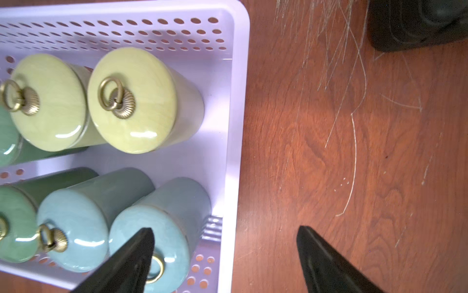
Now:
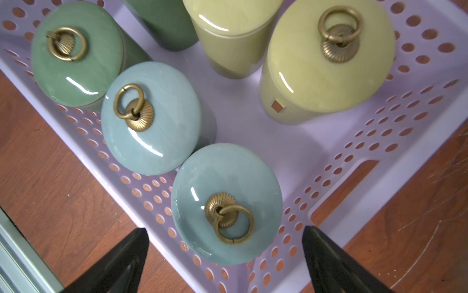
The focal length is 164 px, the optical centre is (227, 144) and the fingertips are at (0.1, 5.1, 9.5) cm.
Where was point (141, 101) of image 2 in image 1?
[49, 232]
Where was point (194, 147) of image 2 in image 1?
[105, 223]
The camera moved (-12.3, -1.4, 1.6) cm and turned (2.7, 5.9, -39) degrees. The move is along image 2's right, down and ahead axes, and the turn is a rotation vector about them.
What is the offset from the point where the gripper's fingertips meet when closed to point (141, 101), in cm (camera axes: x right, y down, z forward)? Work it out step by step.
Match in image 1: (49, 232)
Lens distortion: small
Without the rotation = (49, 232) rotated by (-2.7, -5.9, 39) degrees = (-16, 95)
Parallax in x = -16 - 141 = -157 px
Pixels from centre = -16 - 227 = -243 px
Depth = (focal length × move right - pixels from centre × move ahead) / parallax = (164 × (-12.3) - (-243) × 1.6) / (-157) = (-2017.2 - (-388.8)) / (-157) = -1628.4 / (-157) = 10.4 cm
Right of the camera ≈ -5.4 cm
Down from the camera ≈ -2.5 cm
From the fingertips = (right, down, depth) - fingertips = (-5.4, -2.5, 10.4) - (0.1, 5.1, 9.5) = (-5.5, -7.6, 0.9) cm
Between the fingers? no
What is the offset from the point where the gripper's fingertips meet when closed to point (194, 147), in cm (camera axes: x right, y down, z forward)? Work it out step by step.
Match in image 1: (105, 223)
Lens distortion: small
Without the rotation = (105, 223) rotated by (-2.7, -5.9, 39) degrees = (47, 128)
Parallax in x = 47 - 194 = -147 px
Pixels from centre = 47 - 227 = -180 px
Depth = (focal length × move right - pixels from centre × move ahead) / parallax = (164 × (-12.3) - (-180) × 1.6) / (-147) = (-2017.2 - (-288)) / (-147) = -1729.2 / (-147) = 11.8 cm
Right of the camera = (x - centre x) × depth / focal length = (194 - 227) × 11.8 / 164 = -2.4 cm
Down from the camera = (y - centre y) × depth / focal length = (147 - 144) × 11.8 / 164 = 0.2 cm
From the fingertips = (right, down, depth) - fingertips = (-2.4, 0.2, 11.8) - (0.1, 5.1, 9.5) = (-2.5, -4.9, 2.3) cm
Between the fingers? no
